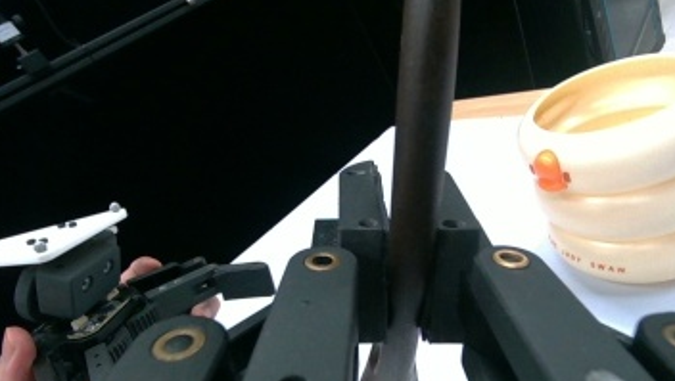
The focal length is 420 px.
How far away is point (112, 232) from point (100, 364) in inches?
3.39

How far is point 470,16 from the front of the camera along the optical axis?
1.324 metres

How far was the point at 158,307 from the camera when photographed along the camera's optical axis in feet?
0.881

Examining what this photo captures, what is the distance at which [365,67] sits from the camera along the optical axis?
4.590 ft

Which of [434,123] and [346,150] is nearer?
[434,123]

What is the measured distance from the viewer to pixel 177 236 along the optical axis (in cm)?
116.7

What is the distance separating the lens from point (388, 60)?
1443mm

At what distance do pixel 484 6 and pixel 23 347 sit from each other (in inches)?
54.66

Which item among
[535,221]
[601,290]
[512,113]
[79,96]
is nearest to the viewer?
[601,290]

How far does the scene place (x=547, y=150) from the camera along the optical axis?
205mm

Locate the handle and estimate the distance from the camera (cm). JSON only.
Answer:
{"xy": [420, 121], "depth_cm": 7.1}

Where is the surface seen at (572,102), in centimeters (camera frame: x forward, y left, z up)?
(25.1, -14.6, 5.5)

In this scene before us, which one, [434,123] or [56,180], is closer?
[434,123]

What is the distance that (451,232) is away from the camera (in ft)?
0.261

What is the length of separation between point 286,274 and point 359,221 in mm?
21

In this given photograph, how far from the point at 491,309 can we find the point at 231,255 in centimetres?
123.7

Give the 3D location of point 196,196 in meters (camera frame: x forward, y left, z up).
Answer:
(1.178, 0.387, -0.017)

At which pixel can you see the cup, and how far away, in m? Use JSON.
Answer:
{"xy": [649, 159], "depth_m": 0.176}

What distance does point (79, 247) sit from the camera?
250 mm
